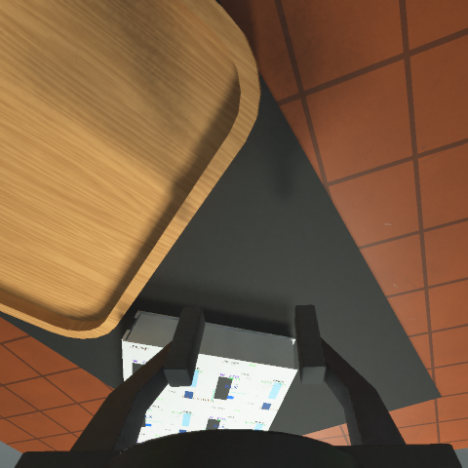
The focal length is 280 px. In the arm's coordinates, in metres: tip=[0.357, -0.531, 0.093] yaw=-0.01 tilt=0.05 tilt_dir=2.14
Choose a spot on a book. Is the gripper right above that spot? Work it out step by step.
Book: pixel (222, 379)
Going straight down, the gripper lands at: (256, 251)
Error right in the picture ≈ -0.027 m
Error up in the picture ≈ -0.093 m
Picture right, in the arm's axes = (cos(yaw), sin(yaw)) = (cos(-0.01), sin(-0.01)) = (1.000, -0.010)
Picture up, in the arm's axes = (-sin(yaw), cos(yaw)) = (0.010, 1.000)
Move = error right × picture right + error up × picture up = -0.027 × (1.000, -0.010) + (-0.093) × (0.010, 1.000) = (-0.028, -0.093) m
New position = tip + move = (0.357, -0.531) + (-0.028, -0.093) = (0.329, -0.624) m
Distance to move = √((-0.028)² + (-0.093)²) = 0.097 m
Lined up (within 0.02 m)? 0.097 ≥ 0.02, so no
